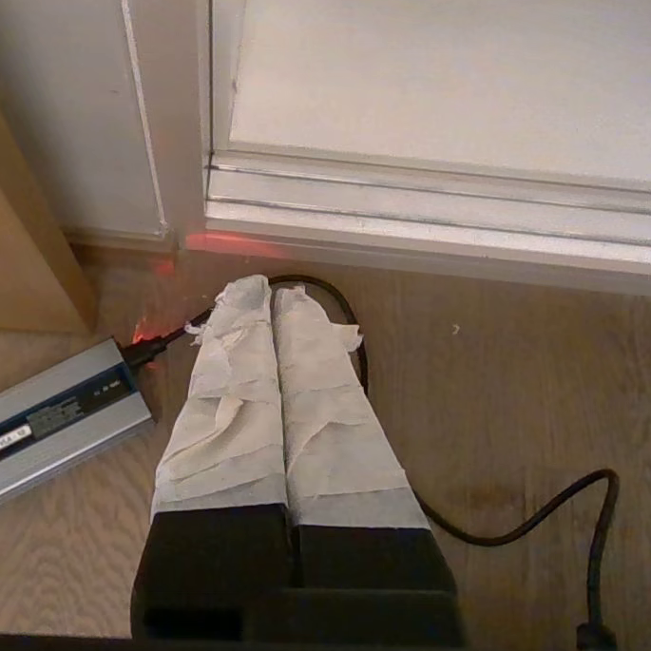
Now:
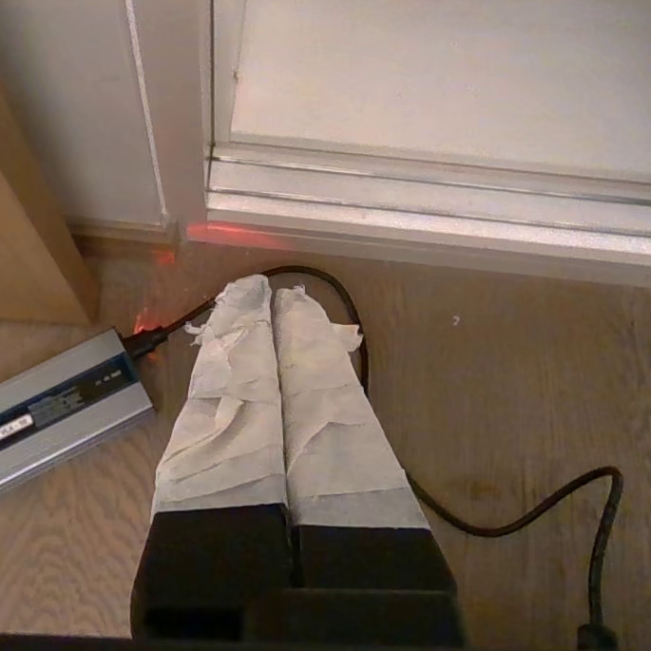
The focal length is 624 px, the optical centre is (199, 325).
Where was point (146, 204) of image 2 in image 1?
[145, 214]
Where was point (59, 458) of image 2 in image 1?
[57, 469]
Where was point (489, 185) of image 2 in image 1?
[489, 194]
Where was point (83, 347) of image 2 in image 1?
[81, 357]
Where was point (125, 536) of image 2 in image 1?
[124, 547]
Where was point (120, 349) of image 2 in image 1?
[118, 359]
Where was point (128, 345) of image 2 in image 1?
[127, 355]
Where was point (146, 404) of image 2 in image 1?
[145, 414]
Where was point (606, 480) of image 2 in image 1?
[603, 482]
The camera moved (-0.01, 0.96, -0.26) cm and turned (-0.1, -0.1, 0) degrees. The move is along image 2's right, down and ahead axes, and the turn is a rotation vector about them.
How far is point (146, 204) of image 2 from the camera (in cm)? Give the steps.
In image 1: (145, 214)
Lens distortion: small
Corrected for the turn = (145, 214) rotated by (0.1, 0.1, 0) degrees = (146, 213)
Shift in y = 213 - 204 = 9 px, too small to triangulate
Depth ~ 71.3 cm
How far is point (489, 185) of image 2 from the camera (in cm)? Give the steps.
In image 1: (489, 194)
Lens distortion: small
Corrected for the turn = (489, 194) rotated by (0.1, 0.1, 0) degrees = (490, 193)
Shift in y = 193 - 185 = 8 px, too small to triangulate
Depth ~ 75.7 cm
